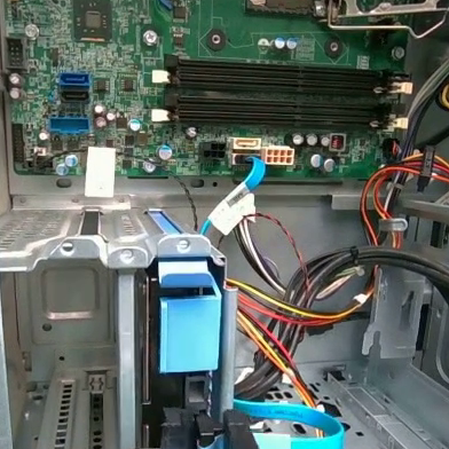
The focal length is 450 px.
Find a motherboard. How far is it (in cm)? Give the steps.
Location: (195, 73)
Opposite edges: (6, 77), (406, 77)
Size in pixels = 406 − 6 = 400 px
True size ≈ 23.7 cm
Distance = focal length × true size ÷ size in pixels = 450 × 23.7 ÷ 400 = 26.7 cm
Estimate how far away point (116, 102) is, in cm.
26.4
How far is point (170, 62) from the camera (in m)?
0.247
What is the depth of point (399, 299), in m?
0.277
